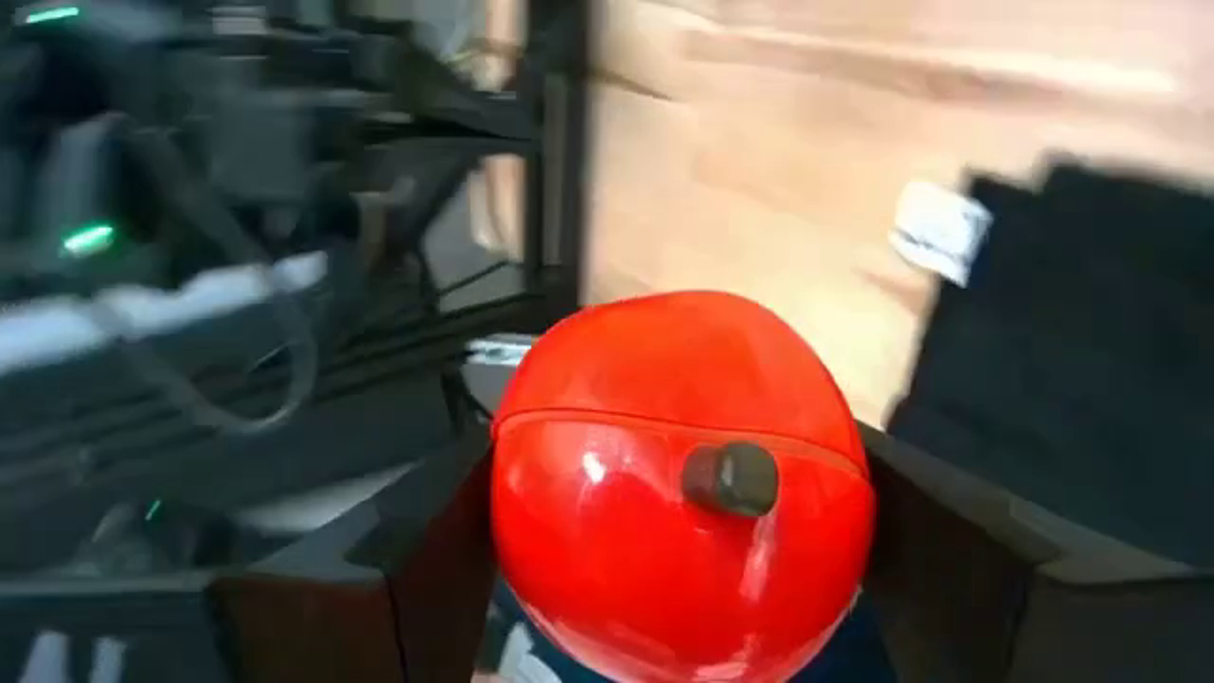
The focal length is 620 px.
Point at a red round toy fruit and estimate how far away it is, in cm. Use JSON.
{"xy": [676, 482], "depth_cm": 7.4}
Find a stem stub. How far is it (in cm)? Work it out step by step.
Position in the image: (731, 480)
Opposite edges: (683, 471), (777, 483)
Size in pixels = sqrt((777 - 683)^2 + (483 - 471)^2) = 95 px
Real size: about 1.1 cm
Distance = focal length * real size / size in pixels = 620 * 1.1 / 95 = 7.2 cm
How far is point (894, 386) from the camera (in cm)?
33.3
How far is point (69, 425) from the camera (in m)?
0.345
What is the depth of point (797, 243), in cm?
35.7
